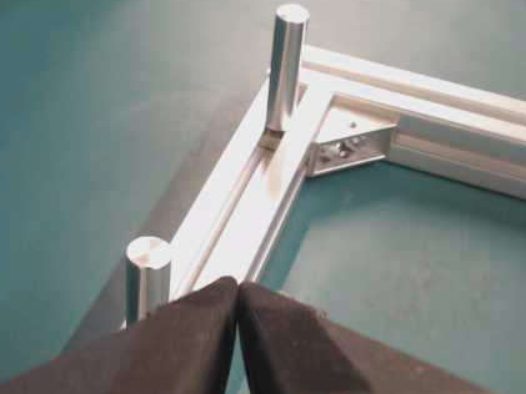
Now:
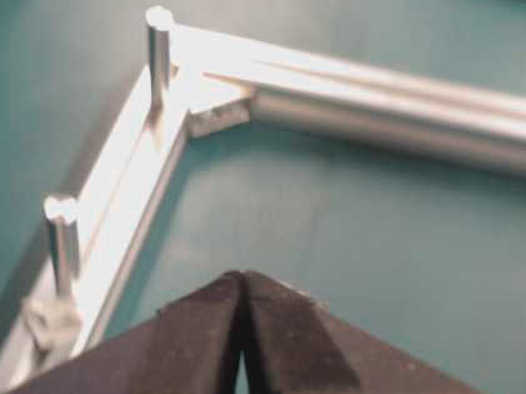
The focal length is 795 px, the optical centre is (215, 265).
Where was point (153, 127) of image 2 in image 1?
[267, 159]
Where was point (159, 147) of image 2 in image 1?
[273, 186]
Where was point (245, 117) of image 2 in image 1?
[379, 155]
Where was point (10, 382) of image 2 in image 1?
out of view
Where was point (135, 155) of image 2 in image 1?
[244, 192]
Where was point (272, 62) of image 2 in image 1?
[420, 92]
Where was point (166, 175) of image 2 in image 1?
[280, 221]
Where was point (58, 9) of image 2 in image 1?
[154, 21]
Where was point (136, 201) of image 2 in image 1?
[244, 250]
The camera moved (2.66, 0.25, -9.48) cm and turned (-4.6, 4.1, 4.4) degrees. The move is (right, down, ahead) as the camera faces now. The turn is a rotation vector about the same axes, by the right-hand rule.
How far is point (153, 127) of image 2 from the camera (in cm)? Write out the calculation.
In image 1: (267, 159)
Lens distortion: small
Corrected for the turn = (267, 159) rotated by (4.6, -4.1, -4.4) degrees = (200, 92)
Parallax in x = 200 - 153 = 47 px
Pixels from centre = 200 - 215 = -15 px
Depth = (focal length * move right - pixels from centre * move ahead) / parallax = (795 * 2.66 - (-15) * (-9.48)) / 47 = (2114.7 - 142.2) / 47 = 1972.5 / 47 = 42.0 cm
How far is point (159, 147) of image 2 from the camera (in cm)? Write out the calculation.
In image 1: (273, 186)
Lens distortion: small
Corrected for the turn = (273, 186) rotated by (4.6, -4.1, -4.4) degrees = (208, 119)
Parallax in x = 208 - 159 = 49 px
Pixels from centre = 208 - 215 = -7 px
Depth = (focal length * move right - pixels from centre * move ahead) / parallax = (795 * 2.66 - (-7) * (-9.48)) / 49 = (2114.7 - 66.36) / 49 = 2048.34 / 49 = 41.8 cm
